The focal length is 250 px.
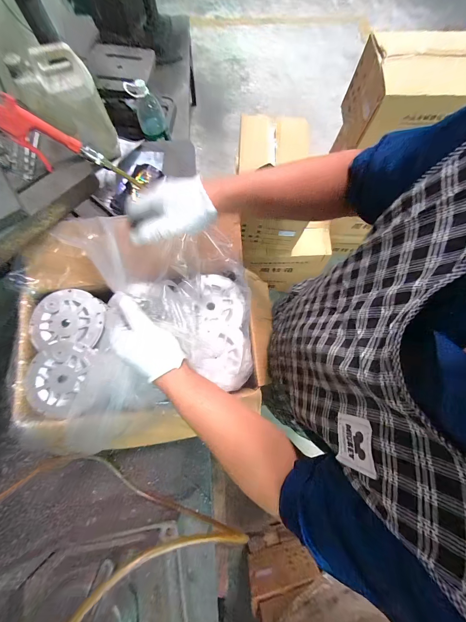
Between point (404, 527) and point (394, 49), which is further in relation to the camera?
point (394, 49)

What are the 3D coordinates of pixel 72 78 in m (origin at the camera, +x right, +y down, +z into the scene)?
(-0.411, -0.595, 0.632)

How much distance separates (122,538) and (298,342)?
597mm

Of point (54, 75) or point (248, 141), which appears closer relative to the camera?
point (54, 75)

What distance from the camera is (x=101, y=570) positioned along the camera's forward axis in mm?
426

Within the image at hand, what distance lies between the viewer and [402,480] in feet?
0.58

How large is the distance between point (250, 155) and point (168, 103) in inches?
17.76

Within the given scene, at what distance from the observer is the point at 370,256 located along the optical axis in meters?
0.25

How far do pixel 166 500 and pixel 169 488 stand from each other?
24mm

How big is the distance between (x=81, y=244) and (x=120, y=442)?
0.39 metres

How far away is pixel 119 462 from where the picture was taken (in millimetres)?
599

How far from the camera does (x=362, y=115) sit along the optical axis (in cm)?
72.8

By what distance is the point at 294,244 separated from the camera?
1.00 m

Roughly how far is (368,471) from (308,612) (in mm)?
865

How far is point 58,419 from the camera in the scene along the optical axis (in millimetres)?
436

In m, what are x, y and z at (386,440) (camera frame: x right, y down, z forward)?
(0.119, 0.100, 0.191)

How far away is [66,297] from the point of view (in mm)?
488

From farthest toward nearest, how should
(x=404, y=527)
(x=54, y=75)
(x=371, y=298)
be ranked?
(x=54, y=75) > (x=371, y=298) > (x=404, y=527)

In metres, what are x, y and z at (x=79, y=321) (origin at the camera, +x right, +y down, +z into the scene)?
(-0.300, 0.021, 0.482)

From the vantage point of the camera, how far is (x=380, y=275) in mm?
233

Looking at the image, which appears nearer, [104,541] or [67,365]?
[67,365]

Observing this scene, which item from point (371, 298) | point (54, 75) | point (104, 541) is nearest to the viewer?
point (371, 298)

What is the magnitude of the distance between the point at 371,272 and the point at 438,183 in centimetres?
8.5
